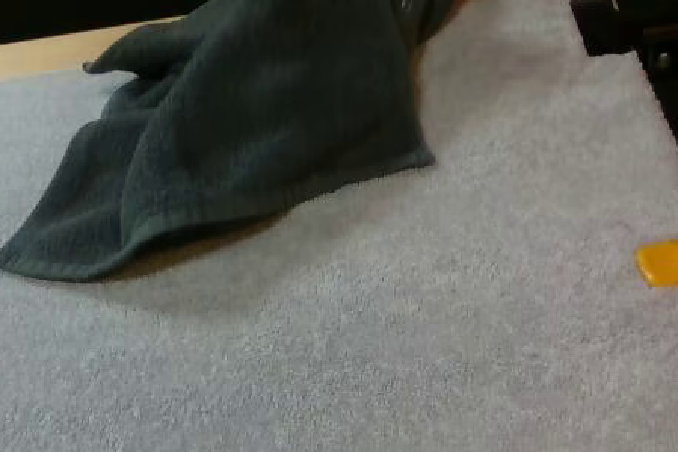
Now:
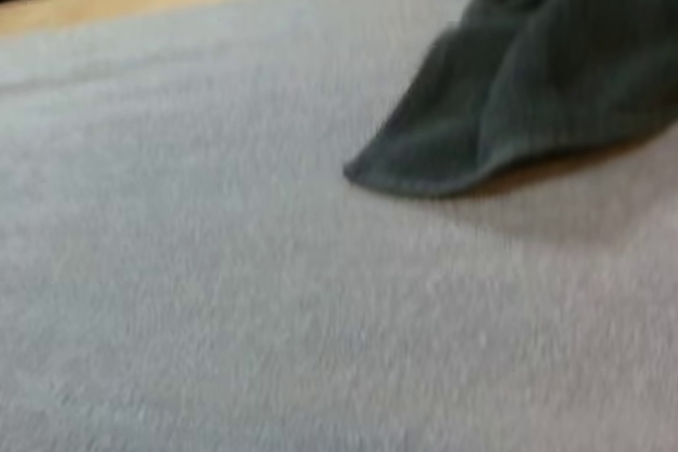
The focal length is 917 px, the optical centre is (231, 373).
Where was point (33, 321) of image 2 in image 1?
out of view
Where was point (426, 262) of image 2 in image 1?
[78, 341]
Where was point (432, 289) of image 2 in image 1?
[85, 367]
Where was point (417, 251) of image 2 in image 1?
[69, 331]
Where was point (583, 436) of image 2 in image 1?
out of view
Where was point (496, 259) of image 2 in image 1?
[145, 333]
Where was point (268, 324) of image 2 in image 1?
out of view
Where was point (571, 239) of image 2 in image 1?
[213, 311]
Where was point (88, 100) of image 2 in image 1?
out of view
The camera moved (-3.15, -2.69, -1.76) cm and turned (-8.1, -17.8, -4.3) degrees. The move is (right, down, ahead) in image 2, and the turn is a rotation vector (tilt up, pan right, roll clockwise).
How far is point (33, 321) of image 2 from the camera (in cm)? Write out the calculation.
Match in image 1: out of view, so can't triangulate
Estimated depth ≈ 63.0 cm
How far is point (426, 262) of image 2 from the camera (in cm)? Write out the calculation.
Match in image 1: (78, 341)
Lens distortion: small
Without the rotation = (78, 341) rotated by (8.1, 17.8, 4.3) degrees = (373, 208)
Shift in y = 208 - 262 = -54 px
Pixels from centre = 208 - 373 = -165 px
Depth = (focal length × move down - pixels from centre × move ahead) / shift = (917 × (-2.69) - (-165) × (-1.76)) / (-54) = (-2466.73 - 290.4) / (-54) = -2757.13 / (-54) = 51.1 cm
